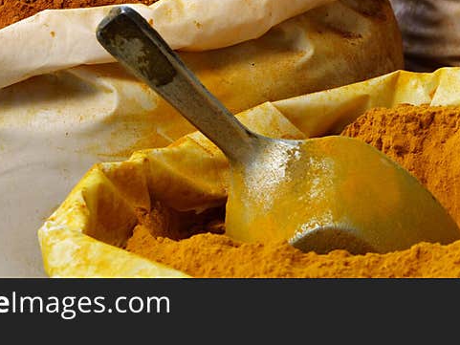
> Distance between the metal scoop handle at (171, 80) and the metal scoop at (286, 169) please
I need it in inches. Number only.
3.6
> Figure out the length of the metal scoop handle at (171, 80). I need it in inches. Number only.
4.4
